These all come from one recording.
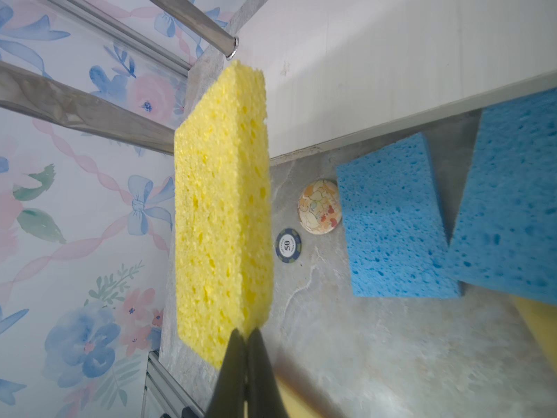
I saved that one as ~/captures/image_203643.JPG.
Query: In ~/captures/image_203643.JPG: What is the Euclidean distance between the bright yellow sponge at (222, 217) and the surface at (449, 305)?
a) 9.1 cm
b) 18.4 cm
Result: b
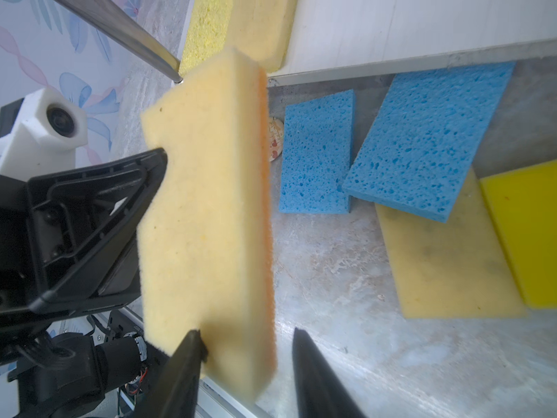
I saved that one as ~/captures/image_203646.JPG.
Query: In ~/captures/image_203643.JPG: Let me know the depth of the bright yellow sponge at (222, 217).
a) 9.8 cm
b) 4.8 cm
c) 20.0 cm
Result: a
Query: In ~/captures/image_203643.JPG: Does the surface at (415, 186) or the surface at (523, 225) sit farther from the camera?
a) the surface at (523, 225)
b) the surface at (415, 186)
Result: b
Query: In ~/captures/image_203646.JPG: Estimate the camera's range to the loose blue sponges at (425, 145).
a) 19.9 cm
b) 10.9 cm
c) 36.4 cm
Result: a
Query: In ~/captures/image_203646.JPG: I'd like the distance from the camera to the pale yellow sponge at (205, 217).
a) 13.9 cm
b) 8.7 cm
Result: b
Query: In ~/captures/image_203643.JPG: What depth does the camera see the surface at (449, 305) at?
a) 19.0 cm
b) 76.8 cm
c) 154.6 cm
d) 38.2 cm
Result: a
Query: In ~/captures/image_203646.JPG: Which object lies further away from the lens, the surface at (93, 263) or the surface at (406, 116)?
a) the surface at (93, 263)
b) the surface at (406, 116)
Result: b
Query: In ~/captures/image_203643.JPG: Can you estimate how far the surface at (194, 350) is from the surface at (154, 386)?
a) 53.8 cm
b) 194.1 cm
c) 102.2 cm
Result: a
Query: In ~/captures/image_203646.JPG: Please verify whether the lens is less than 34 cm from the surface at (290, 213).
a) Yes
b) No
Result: a
